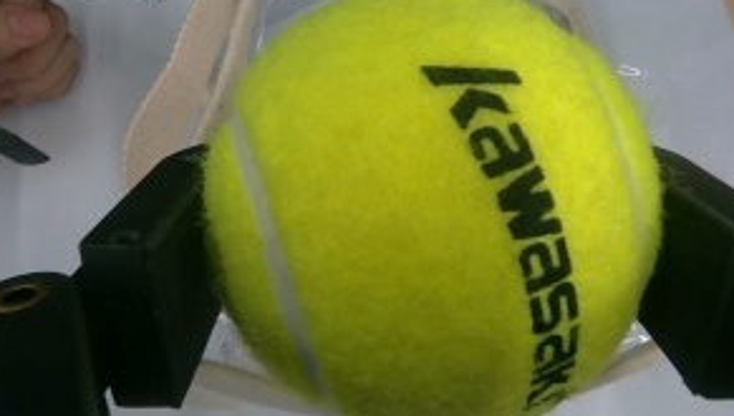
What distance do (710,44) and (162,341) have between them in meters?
0.391

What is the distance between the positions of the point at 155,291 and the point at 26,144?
189mm

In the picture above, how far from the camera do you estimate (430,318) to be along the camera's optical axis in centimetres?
6.1

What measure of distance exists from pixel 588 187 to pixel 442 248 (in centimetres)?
2.0

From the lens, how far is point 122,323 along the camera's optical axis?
2.82 inches

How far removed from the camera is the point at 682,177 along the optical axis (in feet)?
0.278

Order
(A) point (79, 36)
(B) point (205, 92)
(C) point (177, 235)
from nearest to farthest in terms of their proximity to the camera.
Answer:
(C) point (177, 235) → (B) point (205, 92) → (A) point (79, 36)

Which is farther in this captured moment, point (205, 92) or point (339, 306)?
point (205, 92)

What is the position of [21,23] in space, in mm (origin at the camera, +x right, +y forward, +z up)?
(-170, 268, 91)

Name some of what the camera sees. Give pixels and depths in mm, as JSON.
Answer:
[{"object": "yellow tennis ball", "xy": [430, 202], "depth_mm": 60}]

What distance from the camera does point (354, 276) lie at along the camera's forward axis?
0.201ft

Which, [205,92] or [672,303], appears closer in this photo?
[672,303]

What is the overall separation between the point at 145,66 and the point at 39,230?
4.71 inches

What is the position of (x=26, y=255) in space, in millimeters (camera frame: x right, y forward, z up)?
(-203, 330, -28)

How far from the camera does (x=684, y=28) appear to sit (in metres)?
0.349

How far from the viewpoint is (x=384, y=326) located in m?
0.062

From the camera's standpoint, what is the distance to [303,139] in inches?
2.50

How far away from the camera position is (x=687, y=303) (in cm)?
7.9
